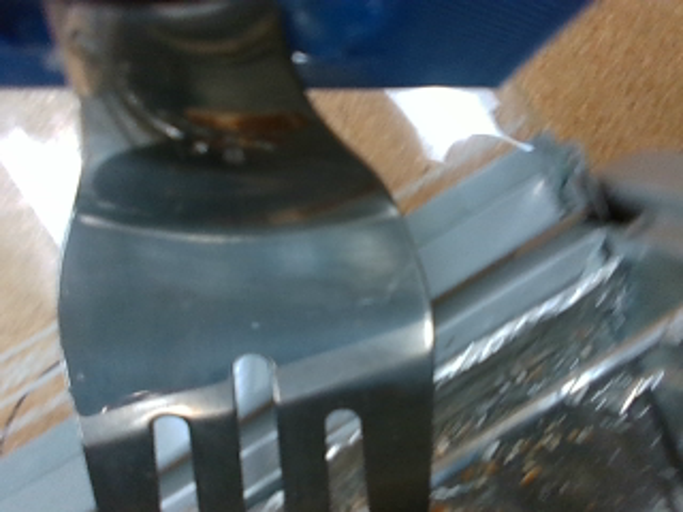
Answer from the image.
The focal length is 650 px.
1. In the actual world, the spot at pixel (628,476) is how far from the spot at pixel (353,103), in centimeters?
15.0 centimeters.
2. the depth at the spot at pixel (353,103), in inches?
9.2 inches.
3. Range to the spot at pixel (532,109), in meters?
0.245 meters.
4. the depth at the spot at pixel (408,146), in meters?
0.238 meters.
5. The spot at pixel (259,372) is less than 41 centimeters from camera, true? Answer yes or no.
Yes.
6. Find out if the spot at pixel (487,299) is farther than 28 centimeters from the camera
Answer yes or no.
No.
